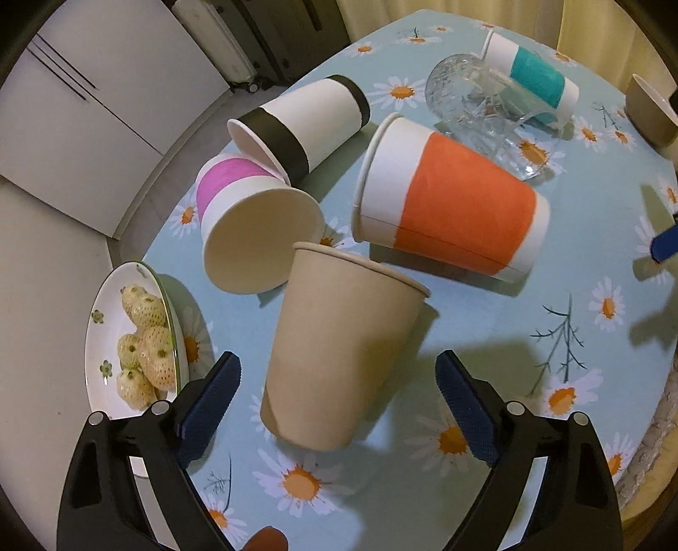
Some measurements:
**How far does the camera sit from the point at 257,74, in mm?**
900 mm.

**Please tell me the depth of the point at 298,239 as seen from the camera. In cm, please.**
Roughly 15.5 cm.

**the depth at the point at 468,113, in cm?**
About 13.4 cm.

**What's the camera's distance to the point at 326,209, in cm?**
Looks like 18.6 cm.

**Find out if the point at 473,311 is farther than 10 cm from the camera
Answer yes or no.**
yes

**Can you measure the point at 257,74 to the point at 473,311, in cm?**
I'd say 134.5 cm.

